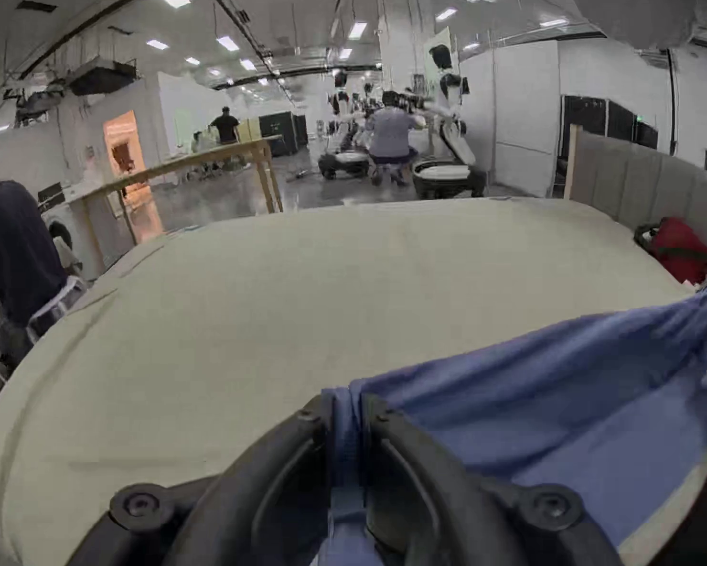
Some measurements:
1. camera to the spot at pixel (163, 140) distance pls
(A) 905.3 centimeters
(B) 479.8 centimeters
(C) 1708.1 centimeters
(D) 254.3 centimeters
B
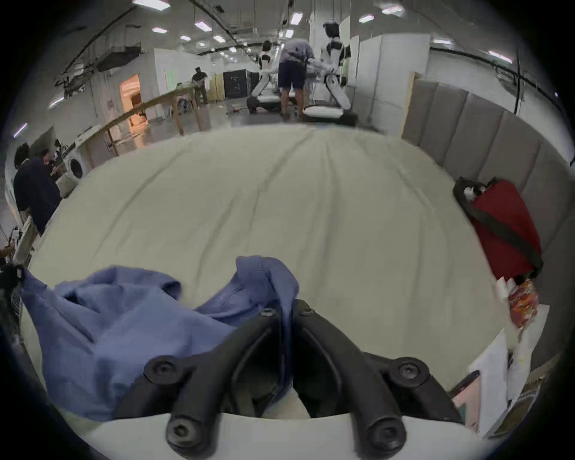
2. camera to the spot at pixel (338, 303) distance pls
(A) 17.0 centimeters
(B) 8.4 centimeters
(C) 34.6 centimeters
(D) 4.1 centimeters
A
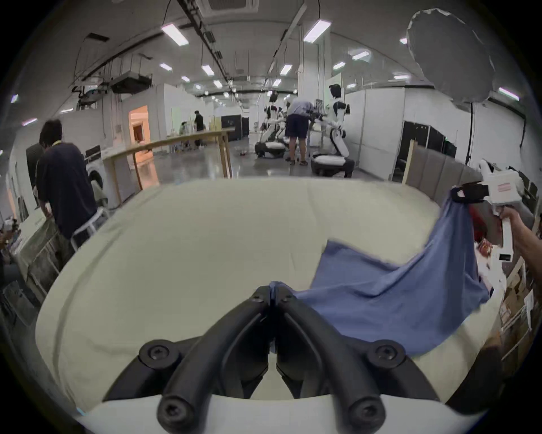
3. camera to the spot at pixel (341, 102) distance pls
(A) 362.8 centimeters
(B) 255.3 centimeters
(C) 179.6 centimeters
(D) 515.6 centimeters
C
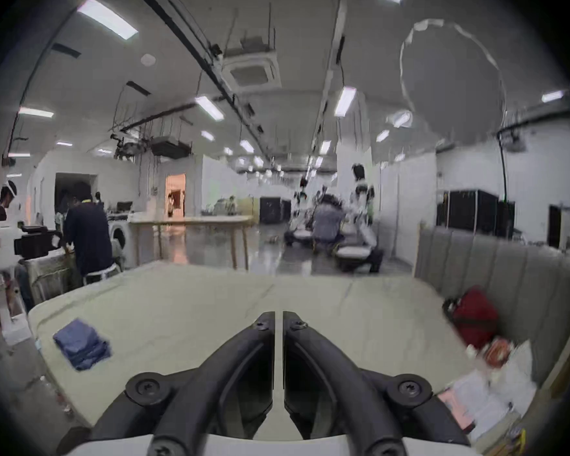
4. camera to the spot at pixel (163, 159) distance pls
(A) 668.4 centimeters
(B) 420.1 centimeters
A
